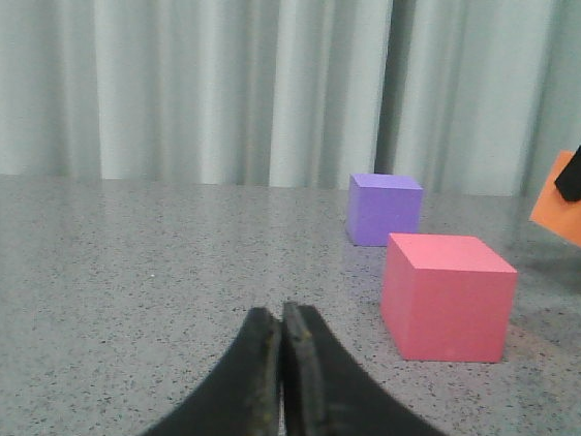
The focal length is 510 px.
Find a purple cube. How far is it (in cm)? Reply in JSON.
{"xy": [384, 200], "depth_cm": 47.7}
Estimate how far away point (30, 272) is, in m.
0.395
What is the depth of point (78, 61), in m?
0.653
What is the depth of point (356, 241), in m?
0.492
